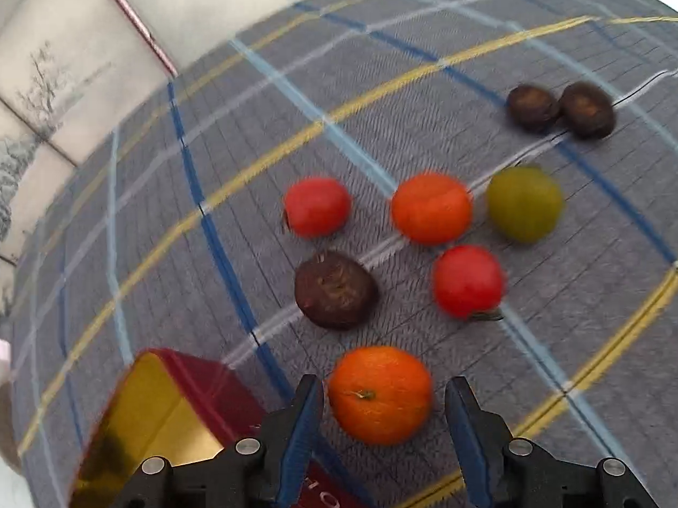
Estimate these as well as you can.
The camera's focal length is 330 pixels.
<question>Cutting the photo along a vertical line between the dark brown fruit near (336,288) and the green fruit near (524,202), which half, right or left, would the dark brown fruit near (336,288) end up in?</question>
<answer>Left.</answer>
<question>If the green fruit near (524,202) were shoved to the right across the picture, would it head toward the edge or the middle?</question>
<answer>The edge.</answer>
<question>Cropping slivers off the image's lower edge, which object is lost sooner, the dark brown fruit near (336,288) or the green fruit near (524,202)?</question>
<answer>The dark brown fruit.</answer>
